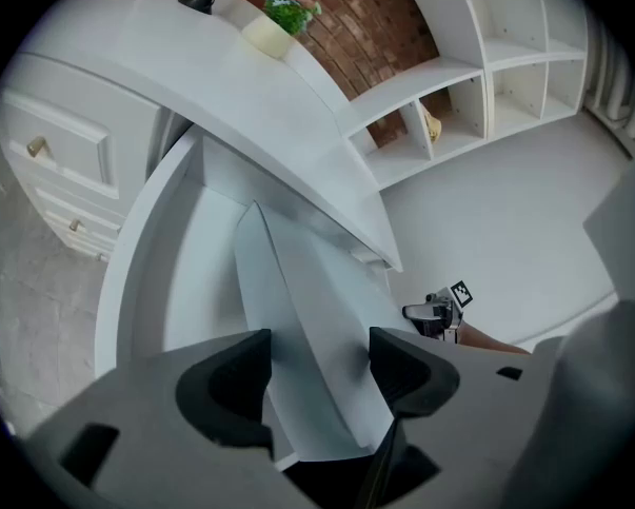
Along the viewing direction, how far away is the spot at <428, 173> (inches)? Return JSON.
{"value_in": 31.7}
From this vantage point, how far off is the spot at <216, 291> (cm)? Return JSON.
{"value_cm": 18.3}
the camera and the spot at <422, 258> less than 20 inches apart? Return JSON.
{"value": false}
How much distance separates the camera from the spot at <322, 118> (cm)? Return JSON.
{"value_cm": 34.8}
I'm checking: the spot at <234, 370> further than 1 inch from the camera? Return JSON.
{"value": true}
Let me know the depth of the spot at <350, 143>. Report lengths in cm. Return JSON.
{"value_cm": 43.9}
